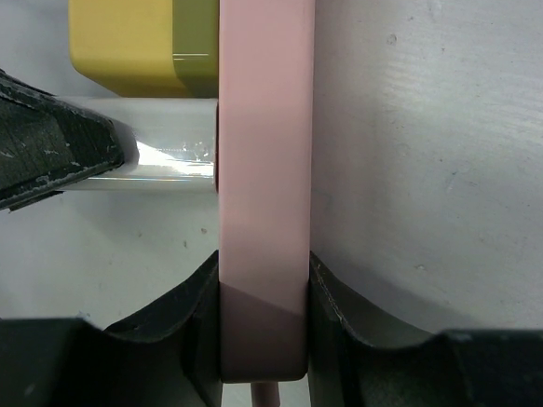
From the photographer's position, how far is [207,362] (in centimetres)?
9.7

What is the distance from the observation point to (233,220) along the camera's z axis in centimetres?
11.0

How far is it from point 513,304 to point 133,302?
0.194 metres

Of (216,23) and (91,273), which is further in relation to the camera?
(91,273)

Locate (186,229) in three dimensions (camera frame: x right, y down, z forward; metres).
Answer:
(-0.044, 0.014, 0.190)

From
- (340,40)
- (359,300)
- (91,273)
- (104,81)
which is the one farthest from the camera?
(91,273)

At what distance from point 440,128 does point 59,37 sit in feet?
0.809

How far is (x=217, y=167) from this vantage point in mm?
111

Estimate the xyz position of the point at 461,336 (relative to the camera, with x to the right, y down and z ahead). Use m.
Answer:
(0.018, 0.013, 0.035)

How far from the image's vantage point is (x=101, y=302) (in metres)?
0.238

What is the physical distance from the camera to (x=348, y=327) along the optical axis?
7.3cm

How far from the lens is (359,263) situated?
140 mm

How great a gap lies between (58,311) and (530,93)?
310 mm

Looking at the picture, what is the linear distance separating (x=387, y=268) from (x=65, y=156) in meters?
0.110

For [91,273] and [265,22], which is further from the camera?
[91,273]

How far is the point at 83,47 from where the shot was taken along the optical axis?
0.357 ft

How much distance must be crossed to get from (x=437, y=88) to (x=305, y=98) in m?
0.048

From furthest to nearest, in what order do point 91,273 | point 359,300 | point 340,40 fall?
point 91,273
point 340,40
point 359,300

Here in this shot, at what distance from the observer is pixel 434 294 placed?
0.126 m

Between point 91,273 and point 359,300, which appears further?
point 91,273

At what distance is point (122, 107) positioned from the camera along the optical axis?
0.111 metres

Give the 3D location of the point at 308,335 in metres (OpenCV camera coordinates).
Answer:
(0.012, 0.042, 0.114)
